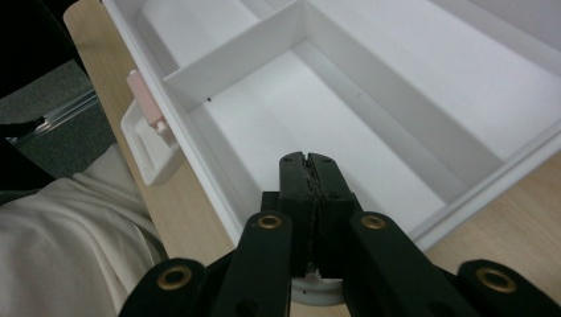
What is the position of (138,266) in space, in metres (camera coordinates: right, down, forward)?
(-0.129, 0.099, 0.260)

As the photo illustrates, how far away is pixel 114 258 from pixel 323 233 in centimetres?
25.3

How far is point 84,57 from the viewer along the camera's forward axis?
13.51 inches

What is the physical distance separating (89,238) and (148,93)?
211 mm

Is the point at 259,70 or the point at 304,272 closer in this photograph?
the point at 304,272

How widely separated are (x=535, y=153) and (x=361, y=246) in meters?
0.062

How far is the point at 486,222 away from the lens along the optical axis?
195 mm

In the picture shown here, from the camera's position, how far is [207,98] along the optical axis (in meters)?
0.145

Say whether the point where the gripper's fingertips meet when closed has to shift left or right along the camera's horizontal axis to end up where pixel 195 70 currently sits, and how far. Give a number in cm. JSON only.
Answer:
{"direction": "left", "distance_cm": 4.8}

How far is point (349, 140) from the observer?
0.124 m

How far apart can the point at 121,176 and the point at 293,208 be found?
321 millimetres

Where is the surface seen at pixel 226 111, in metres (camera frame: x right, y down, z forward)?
(-0.026, -0.023, 0.141)

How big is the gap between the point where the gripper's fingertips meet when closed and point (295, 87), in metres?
0.049

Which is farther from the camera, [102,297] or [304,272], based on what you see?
[102,297]

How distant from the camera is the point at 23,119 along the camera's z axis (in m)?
1.179

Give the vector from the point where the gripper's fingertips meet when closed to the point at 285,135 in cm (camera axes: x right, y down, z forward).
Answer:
(-0.7, -1.7, 1.8)

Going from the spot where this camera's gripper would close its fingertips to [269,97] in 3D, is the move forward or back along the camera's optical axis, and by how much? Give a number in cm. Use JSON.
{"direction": "forward", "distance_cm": 2.8}

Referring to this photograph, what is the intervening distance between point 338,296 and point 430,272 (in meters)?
0.032

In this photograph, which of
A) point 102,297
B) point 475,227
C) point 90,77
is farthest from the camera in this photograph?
point 90,77

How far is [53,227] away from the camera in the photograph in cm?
26.6

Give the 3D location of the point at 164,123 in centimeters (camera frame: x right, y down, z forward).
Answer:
(-4.8, -1.4, 12.0)

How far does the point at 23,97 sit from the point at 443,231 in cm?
166.0

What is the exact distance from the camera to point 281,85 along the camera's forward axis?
0.466ft

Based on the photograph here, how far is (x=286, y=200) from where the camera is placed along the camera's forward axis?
74 mm

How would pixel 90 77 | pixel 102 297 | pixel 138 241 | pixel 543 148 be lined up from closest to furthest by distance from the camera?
pixel 543 148 < pixel 102 297 < pixel 138 241 < pixel 90 77

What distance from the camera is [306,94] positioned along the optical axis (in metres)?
0.137

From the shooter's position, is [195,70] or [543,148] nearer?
[543,148]
